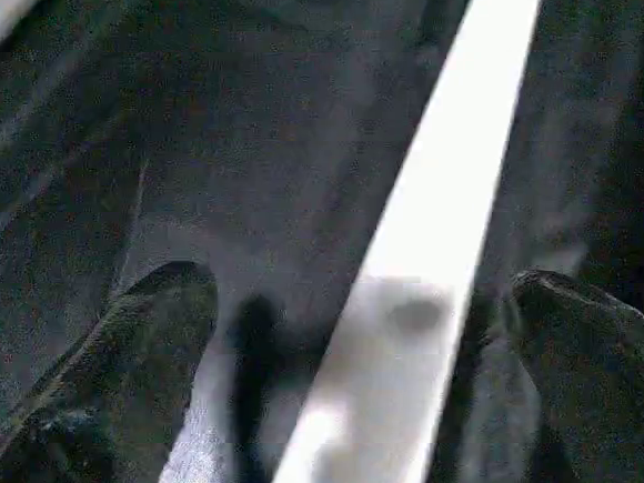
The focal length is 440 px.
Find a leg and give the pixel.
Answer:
(420, 304)

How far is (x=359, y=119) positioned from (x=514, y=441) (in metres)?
0.125

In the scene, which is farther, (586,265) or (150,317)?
(586,265)

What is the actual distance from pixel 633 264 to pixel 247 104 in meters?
0.154

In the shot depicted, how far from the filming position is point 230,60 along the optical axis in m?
0.181

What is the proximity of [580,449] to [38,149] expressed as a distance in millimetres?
181

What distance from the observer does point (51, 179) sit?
0.507 ft

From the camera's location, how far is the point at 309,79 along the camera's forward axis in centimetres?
17.9

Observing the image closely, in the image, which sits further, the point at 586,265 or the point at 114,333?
the point at 586,265

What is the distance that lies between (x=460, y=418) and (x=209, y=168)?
11.9cm

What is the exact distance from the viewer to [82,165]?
0.158 meters

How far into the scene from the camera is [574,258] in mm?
155

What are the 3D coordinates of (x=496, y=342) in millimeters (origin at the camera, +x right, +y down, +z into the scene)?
(57, 33, 143)

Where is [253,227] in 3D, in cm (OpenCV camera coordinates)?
(-2.4, -0.5, 15.5)

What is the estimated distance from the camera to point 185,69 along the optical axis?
17.8 cm

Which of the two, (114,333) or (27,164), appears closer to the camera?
(114,333)

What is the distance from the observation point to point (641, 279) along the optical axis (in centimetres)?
15.4

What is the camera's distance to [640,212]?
0.539 feet
